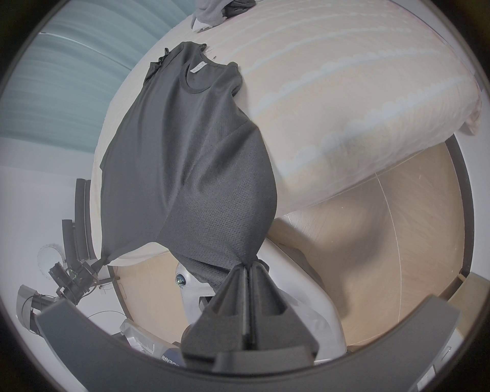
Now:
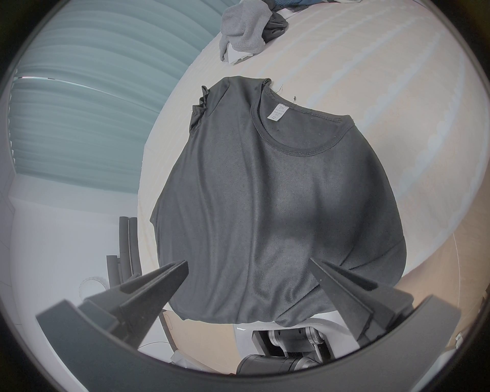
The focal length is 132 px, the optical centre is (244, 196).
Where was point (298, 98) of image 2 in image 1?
[217, 57]
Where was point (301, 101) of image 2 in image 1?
[217, 60]
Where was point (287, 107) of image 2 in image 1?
[206, 63]
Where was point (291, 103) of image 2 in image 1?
[210, 60]
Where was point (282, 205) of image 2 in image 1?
[176, 128]
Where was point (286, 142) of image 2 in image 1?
[194, 86]
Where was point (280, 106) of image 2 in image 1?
[202, 63]
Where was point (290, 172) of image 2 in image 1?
[188, 105]
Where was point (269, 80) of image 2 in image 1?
[204, 45]
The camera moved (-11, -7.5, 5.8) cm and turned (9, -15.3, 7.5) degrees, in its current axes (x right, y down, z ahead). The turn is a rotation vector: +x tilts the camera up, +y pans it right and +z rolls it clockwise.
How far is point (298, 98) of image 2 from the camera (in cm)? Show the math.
Match in image 1: (217, 57)
Lens distortion: too large to triangulate
Depth by eye ≈ 15.7 cm
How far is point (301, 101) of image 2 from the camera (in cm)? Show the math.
Match in image 1: (217, 60)
Lens distortion: too large to triangulate
Depth by eye ≈ 15.4 cm
